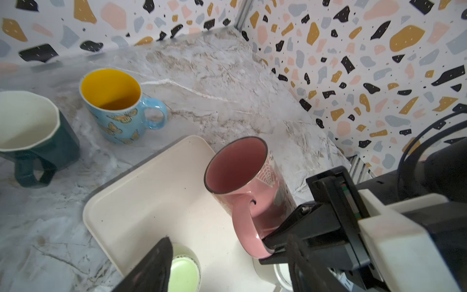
How far do I shift left or right to line up with the pink mug seen at (x=265, y=194)?
4 cm to the right

left shift needed to align gripper with the dark green mug seen at (x=39, y=143)?
Yes

How far is the blue butterfly mug seen at (x=115, y=100) from the end effector fingertips?
34 cm

From the fingertips, how far forward (along the gripper axis) is the dark green mug seen at (x=39, y=143)?
13 cm

Can you tell me the distance from the gripper's fingers to the tray seen at (x=159, y=202)?
28 cm

What depth would a depth sensor at the camera report for the pink mug seen at (x=265, y=194)?
17 cm

